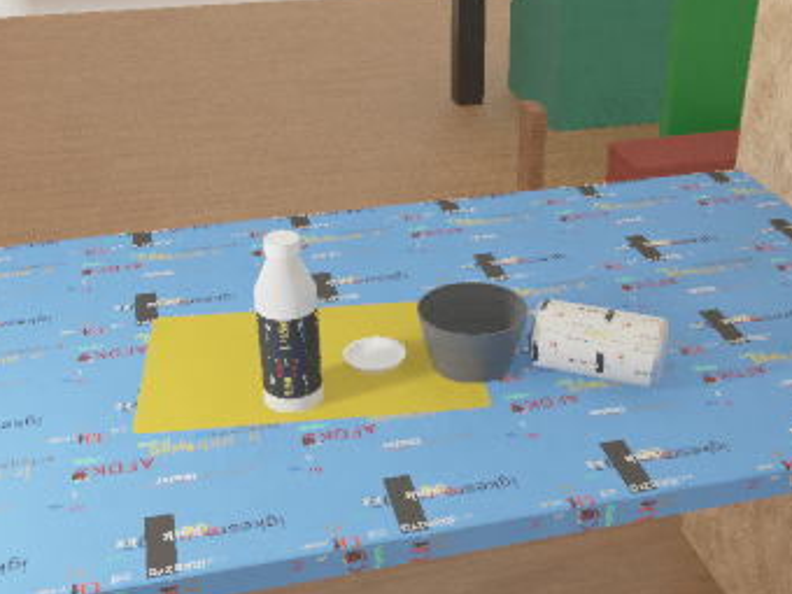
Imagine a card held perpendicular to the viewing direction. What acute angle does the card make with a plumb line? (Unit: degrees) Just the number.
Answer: 28
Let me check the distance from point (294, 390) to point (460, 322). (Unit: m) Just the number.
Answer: 0.199
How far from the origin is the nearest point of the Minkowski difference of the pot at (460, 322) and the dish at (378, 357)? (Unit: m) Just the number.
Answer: 0.022
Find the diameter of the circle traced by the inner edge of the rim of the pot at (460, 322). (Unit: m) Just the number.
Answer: 0.103
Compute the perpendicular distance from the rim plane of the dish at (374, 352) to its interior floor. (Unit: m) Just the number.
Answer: 0.007
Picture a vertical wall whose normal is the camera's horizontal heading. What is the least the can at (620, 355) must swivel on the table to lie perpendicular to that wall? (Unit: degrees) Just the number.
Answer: 68
